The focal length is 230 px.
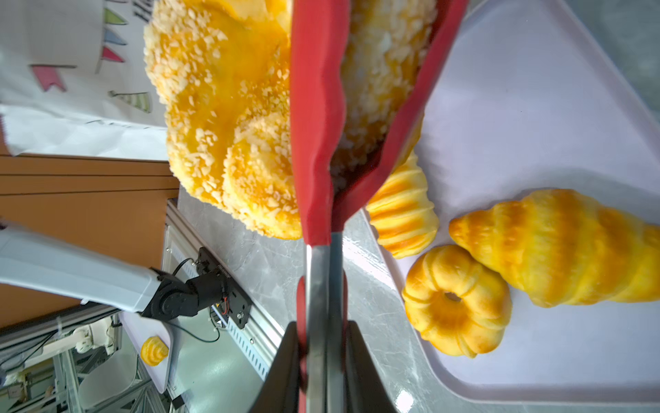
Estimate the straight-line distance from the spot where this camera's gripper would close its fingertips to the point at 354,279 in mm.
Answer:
225

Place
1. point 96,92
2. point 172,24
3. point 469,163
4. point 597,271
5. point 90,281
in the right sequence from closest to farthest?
point 172,24 < point 597,271 < point 96,92 < point 469,163 < point 90,281

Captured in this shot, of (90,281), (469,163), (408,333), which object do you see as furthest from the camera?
(90,281)

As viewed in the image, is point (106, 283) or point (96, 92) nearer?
point (96, 92)

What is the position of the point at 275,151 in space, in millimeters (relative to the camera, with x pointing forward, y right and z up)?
(77, -16, 16)

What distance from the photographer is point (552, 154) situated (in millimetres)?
189

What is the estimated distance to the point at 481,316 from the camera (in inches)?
7.37

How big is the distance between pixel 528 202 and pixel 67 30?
35.0 centimetres

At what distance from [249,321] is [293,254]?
20.1cm

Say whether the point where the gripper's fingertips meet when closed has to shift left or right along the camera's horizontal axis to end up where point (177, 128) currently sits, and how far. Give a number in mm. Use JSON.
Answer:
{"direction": "left", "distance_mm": 60}

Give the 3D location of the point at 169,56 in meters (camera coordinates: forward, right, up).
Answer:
(0.092, -0.061, 0.054)

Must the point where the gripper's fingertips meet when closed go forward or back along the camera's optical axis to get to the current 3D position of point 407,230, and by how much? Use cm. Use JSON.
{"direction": "forward", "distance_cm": 12.9}

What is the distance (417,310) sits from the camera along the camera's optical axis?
0.218 m

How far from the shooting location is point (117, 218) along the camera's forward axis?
592mm

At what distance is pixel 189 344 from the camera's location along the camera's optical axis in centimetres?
63.8

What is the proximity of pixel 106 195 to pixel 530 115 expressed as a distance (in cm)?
78.4

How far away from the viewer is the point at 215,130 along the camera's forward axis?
0.094 metres

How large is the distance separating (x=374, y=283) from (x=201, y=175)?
25.5cm

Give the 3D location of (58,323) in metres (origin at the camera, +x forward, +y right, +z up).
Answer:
(0.562, -0.643, -0.276)

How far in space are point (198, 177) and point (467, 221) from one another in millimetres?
215

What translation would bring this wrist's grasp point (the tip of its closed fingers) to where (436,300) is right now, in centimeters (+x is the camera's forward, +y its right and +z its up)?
(12.2, 10.6, -3.5)

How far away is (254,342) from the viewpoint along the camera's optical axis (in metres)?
0.457

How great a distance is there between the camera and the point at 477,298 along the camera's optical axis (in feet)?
0.616

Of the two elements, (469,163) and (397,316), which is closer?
(469,163)

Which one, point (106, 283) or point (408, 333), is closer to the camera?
point (408, 333)

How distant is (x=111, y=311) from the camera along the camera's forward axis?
2.100 feet

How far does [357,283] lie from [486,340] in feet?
0.492
